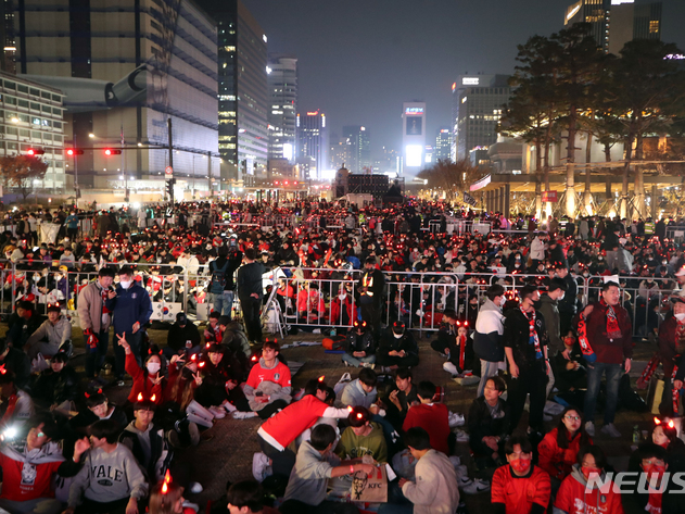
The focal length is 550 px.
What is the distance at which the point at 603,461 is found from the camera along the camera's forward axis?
4551mm

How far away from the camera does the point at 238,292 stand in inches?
401

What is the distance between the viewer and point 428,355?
393 inches

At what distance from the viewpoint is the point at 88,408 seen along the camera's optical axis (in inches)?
239

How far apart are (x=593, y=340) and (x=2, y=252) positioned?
1648cm

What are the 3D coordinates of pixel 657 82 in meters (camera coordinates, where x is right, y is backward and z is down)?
(19.19, -32.77, -10.65)

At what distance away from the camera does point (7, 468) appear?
200 inches

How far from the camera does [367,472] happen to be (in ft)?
16.3

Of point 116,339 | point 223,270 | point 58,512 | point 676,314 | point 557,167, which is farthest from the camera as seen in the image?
point 557,167

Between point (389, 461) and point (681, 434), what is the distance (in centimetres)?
299

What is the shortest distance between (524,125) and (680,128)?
10.7 metres

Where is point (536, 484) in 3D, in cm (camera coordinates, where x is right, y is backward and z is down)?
(166, -462, 194)

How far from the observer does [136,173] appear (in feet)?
264

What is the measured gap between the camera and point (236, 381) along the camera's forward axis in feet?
25.2

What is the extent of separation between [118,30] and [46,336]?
8454cm

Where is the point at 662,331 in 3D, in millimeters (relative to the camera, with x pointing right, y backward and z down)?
(4044, -6787, 946)

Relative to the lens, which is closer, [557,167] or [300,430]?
[300,430]

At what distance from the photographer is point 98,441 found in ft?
16.2

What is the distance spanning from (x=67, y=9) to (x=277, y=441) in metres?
92.5

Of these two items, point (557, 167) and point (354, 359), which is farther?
point (557, 167)

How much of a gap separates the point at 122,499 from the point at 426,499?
2731 mm

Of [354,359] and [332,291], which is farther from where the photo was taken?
[332,291]

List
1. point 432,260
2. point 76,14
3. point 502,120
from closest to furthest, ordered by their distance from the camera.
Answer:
point 432,260, point 502,120, point 76,14
